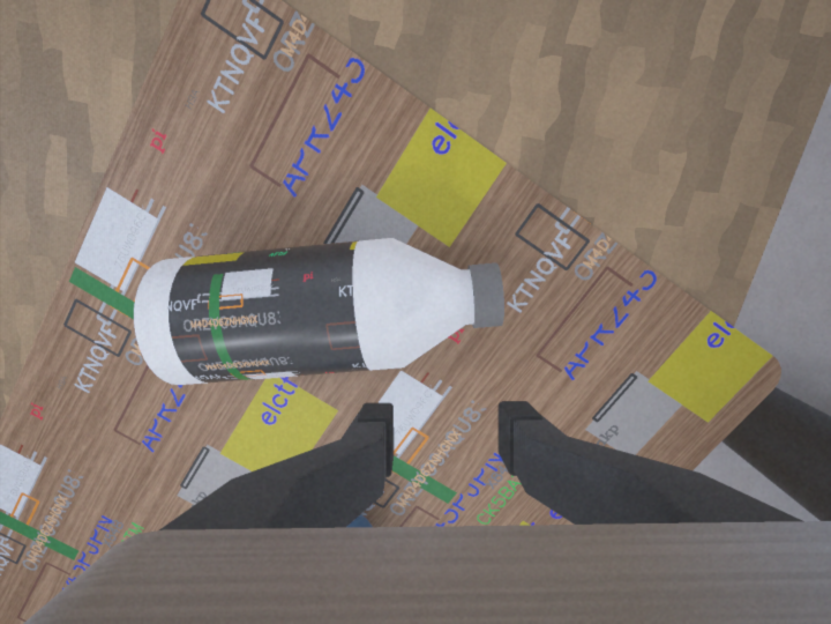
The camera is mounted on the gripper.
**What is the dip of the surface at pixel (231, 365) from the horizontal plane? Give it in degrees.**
30°

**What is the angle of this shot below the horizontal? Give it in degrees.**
75°

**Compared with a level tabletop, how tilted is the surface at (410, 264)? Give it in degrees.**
58°

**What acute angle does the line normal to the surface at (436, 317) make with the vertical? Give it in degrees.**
31°

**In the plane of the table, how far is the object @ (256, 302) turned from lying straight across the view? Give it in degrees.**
5°

